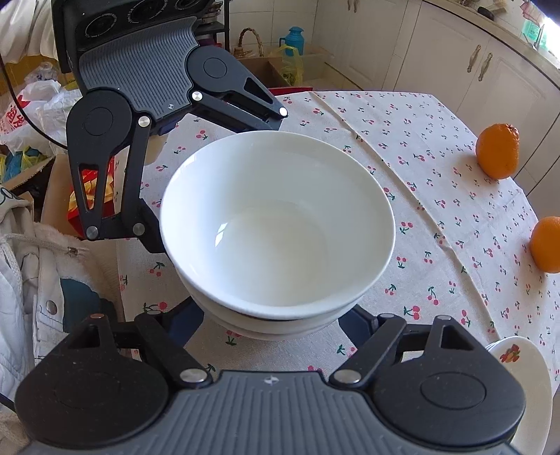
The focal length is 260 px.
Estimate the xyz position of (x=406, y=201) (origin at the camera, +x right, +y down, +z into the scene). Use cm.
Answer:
(14.4, -4.2, 25.0)

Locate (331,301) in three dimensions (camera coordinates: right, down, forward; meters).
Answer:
(0.021, 0.022, 0.089)

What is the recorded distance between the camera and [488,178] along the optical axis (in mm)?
297

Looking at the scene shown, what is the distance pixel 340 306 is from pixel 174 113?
0.458ft

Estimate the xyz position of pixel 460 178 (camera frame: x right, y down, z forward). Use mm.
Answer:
(261, -86, 284)

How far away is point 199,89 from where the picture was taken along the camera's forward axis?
0.15m

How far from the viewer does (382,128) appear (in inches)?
12.37

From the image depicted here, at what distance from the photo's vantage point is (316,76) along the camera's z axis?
1495mm

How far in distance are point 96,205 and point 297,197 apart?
11.5 cm

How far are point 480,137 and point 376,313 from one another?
0.34 m

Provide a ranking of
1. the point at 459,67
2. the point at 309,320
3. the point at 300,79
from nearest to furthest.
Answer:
1. the point at 309,320
2. the point at 459,67
3. the point at 300,79

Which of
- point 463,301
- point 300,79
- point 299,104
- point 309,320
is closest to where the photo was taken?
point 309,320

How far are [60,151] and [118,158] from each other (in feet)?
1.83

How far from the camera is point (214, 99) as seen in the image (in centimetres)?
15.1

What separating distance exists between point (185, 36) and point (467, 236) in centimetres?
32.7

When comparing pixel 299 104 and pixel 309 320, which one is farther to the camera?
pixel 299 104

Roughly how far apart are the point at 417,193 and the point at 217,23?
1444 millimetres

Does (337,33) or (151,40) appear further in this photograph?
(337,33)

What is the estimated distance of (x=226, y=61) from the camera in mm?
153

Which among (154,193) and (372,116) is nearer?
(154,193)

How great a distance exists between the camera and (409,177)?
270 millimetres

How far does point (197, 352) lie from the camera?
0.539 ft

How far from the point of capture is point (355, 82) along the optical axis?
1.32 meters
